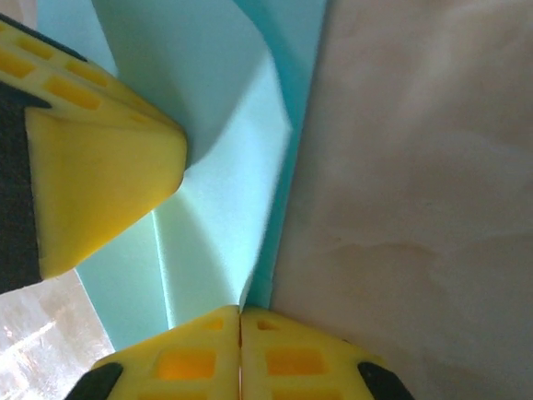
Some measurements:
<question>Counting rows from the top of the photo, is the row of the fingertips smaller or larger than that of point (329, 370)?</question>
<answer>smaller</answer>
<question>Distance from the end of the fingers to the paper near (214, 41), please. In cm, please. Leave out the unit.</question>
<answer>6.9</answer>
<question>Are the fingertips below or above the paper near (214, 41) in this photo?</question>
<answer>below</answer>
